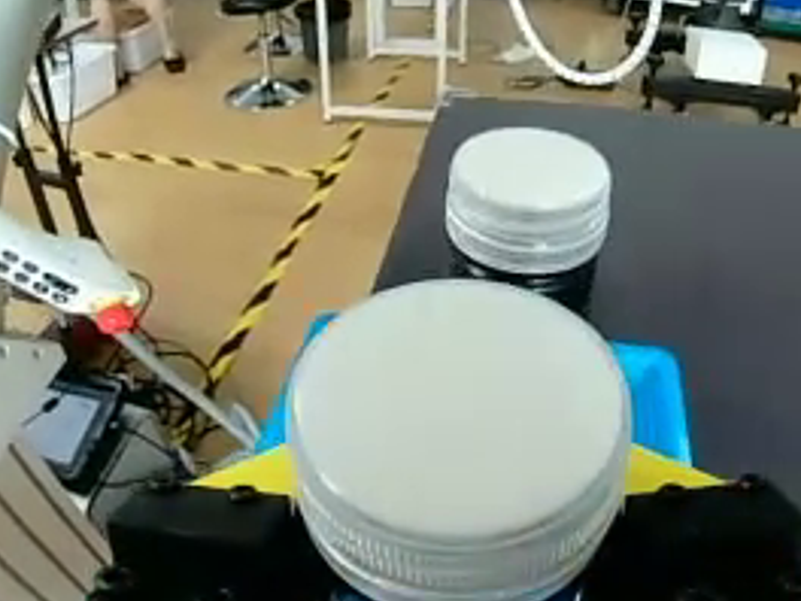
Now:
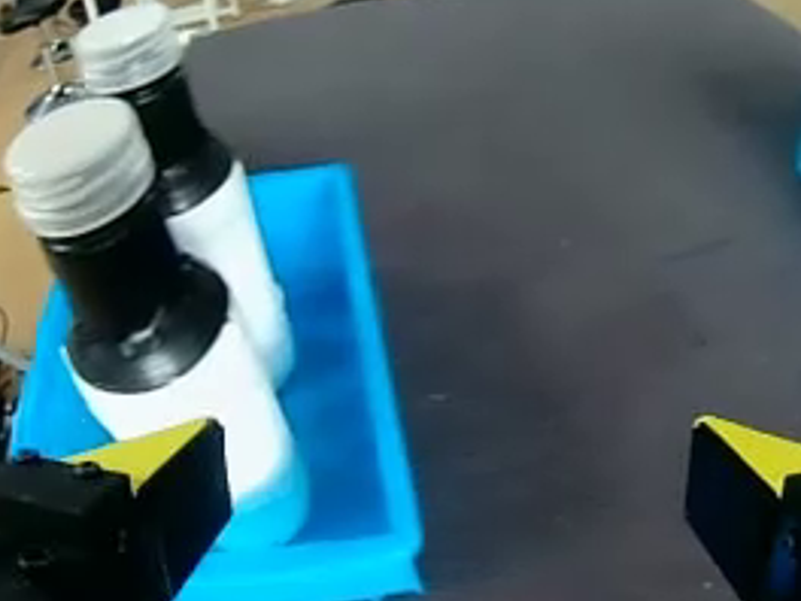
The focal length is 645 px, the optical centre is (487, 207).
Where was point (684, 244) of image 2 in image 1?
out of view
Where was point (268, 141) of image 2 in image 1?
hidden
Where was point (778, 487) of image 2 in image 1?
on the gripper
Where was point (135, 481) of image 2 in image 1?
on the gripper
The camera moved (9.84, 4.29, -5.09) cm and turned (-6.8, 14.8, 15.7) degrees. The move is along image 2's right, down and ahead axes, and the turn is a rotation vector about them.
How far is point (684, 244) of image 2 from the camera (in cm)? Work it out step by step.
In image 1: out of view, so can't triangulate
Depth by eye ≈ 40.4 cm
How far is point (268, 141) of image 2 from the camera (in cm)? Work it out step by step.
In image 1: hidden, so can't triangulate
Depth by eye ≈ 51.0 cm
